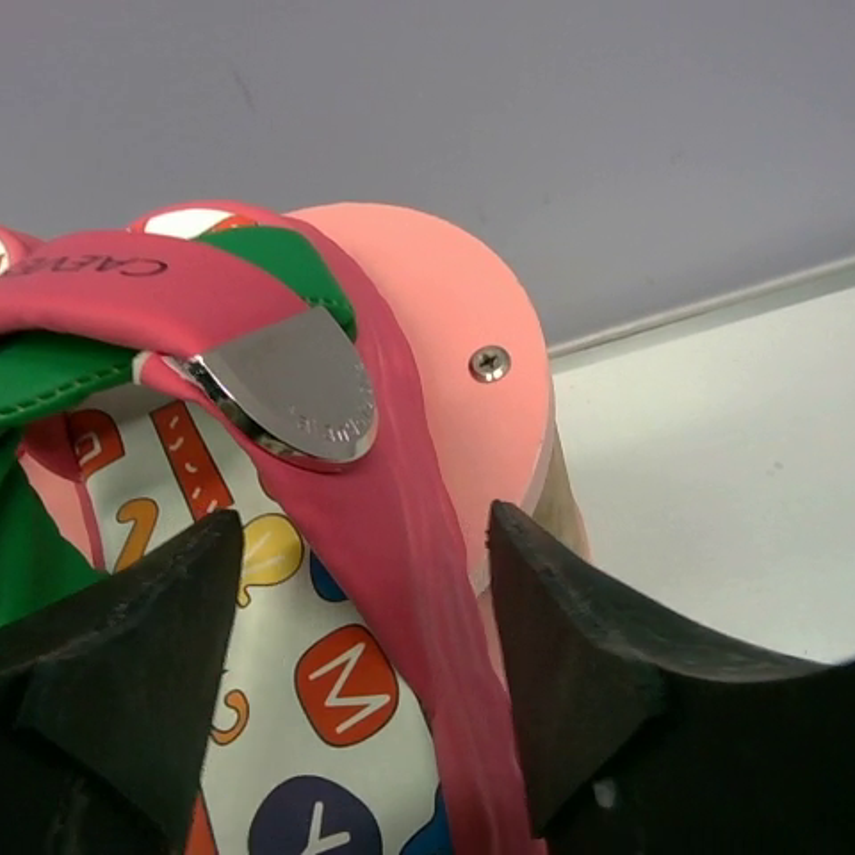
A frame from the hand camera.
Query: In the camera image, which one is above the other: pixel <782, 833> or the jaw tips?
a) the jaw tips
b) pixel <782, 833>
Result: a
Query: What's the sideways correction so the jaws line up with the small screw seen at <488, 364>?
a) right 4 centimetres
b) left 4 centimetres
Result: a
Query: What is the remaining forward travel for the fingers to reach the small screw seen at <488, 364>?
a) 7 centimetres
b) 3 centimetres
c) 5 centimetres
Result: a
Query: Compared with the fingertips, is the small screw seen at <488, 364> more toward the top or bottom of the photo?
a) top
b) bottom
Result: a
